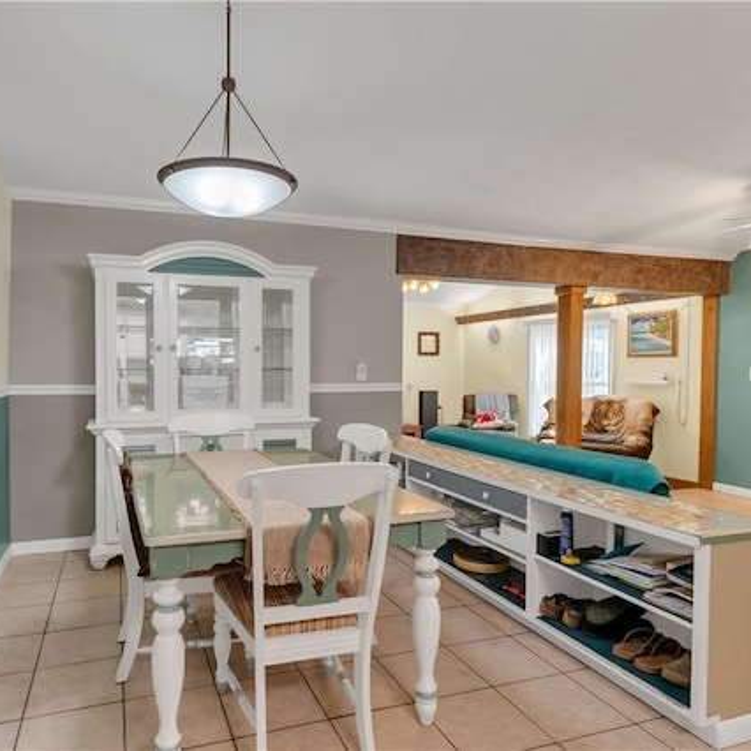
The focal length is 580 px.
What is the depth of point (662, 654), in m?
2.098
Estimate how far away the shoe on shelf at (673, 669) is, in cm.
195.9
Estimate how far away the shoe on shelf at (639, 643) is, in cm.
220.1
